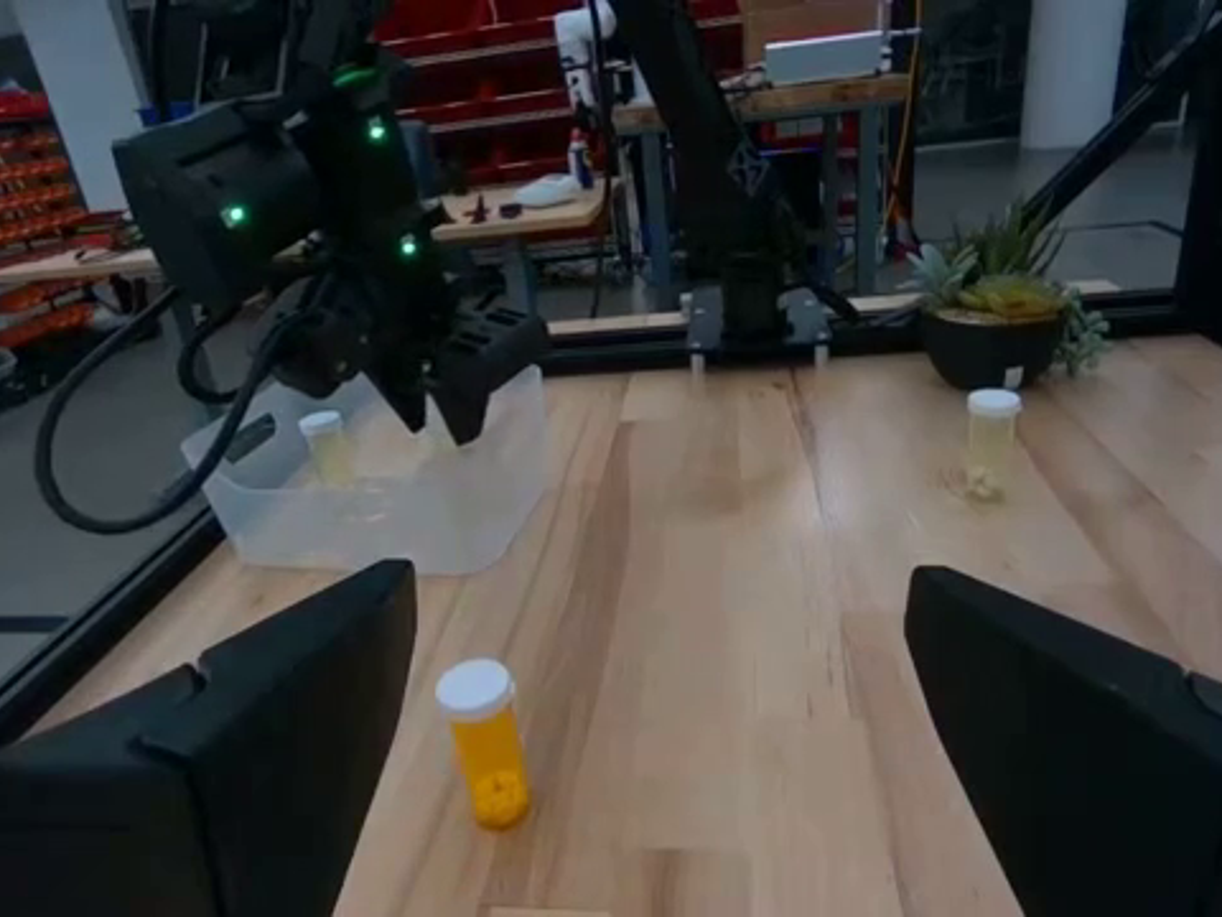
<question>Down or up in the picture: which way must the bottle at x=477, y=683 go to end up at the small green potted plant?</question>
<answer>Up</answer>
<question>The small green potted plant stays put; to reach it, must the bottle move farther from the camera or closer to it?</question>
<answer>Farther</answer>
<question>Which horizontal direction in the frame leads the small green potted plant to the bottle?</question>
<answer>Left</answer>
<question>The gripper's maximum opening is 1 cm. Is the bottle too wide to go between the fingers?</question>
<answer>Yes</answer>
